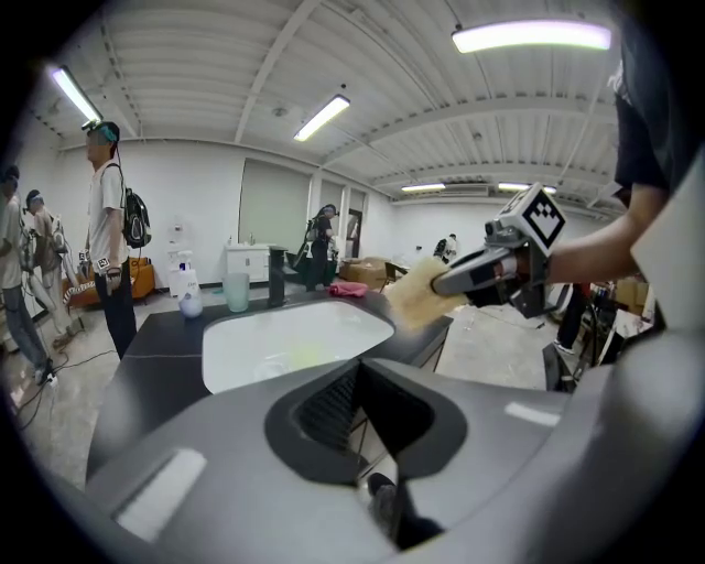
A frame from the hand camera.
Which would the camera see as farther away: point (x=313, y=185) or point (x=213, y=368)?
Point (x=313, y=185)
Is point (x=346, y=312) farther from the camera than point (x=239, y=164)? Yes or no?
No
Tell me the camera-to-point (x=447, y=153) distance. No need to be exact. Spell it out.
Eight feet
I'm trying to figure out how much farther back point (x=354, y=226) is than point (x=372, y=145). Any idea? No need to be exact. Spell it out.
Seven feet
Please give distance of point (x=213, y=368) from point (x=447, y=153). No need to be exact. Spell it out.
Thirteen feet
